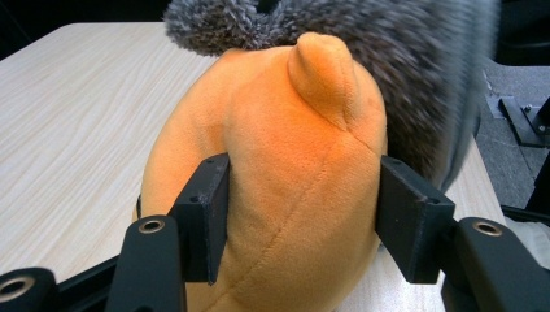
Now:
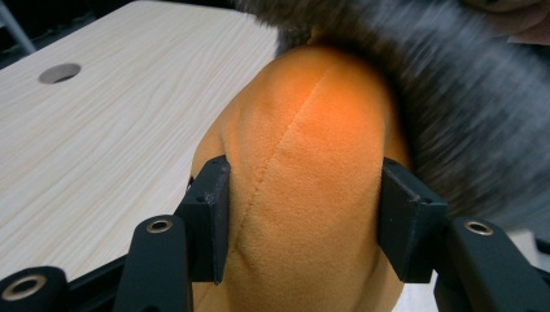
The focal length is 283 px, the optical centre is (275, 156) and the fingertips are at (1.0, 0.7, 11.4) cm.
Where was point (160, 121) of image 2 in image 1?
[91, 145]
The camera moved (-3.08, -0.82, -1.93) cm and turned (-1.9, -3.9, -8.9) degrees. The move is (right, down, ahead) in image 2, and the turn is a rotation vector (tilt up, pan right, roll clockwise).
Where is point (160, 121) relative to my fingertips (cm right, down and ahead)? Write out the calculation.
Same point in image 1: (91, 145)
Lens distortion: small
Corrected for the turn = (91, 145) rotated by (1.9, 3.9, 8.9) degrees = (121, 110)
Shift in x = 121 − 160 = -39 px
Pixels from centre = 121 − 275 = -154 px
Depth = (focal length × move right − pixels from centre × move ahead) ÷ shift = (283 × (-3.08) − (-154) × (-1.93)) ÷ (-39) = (-871.64 − 297.22) ÷ (-39) = -1168.86 ÷ (-39) = 30.0 cm
Right of the camera = (x − centre x) × depth ÷ focal length = (160 − 275) × 30.0 ÷ 283 = -12.2 cm
Down from the camera = (y − centre y) × depth ÷ focal length = (121 − 156) × 30.0 ÷ 283 = -3.7 cm
Offset = (right, down, depth) − fingertips = (-12.2, -3.7, 30.0) − (1.0, 0.7, 11.4) = (-13.2, -4.4, 18.6) cm
Would closing now pinch that exact spot? no
